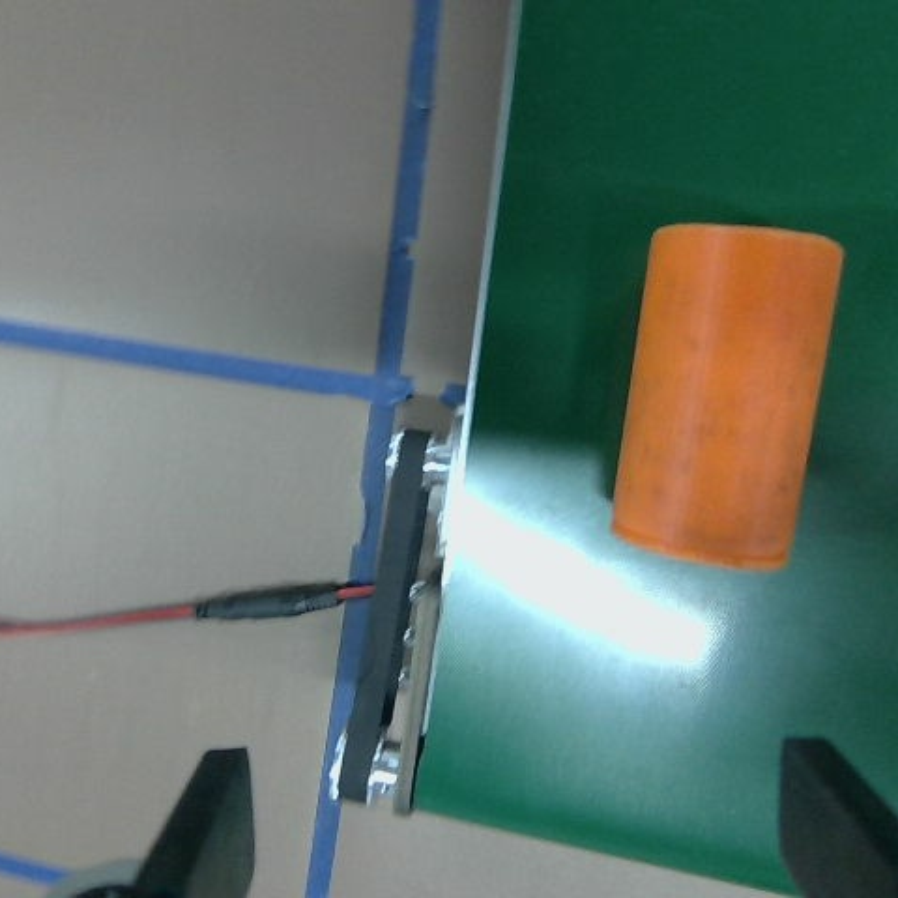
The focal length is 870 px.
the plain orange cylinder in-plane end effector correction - 59 mm right, then 65 mm up
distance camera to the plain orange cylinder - 217 mm
